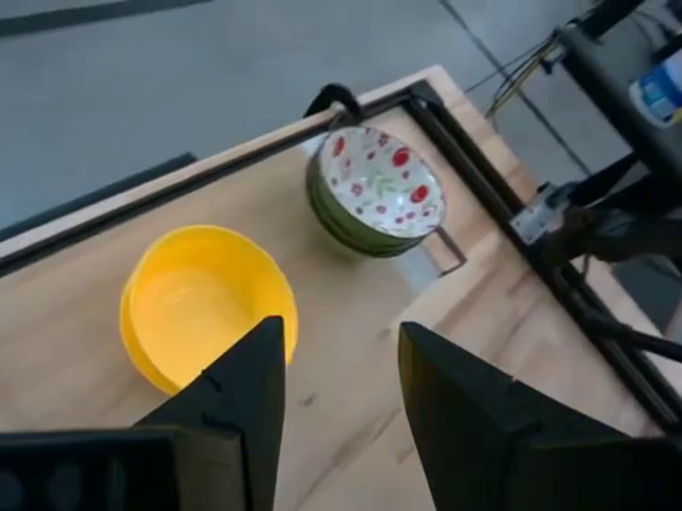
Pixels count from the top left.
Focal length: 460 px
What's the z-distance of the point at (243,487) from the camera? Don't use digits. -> Six centimetres
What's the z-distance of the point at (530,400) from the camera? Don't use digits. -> Seven centimetres
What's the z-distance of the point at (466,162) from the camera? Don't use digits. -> Ninety centimetres
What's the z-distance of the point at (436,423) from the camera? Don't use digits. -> Eight centimetres
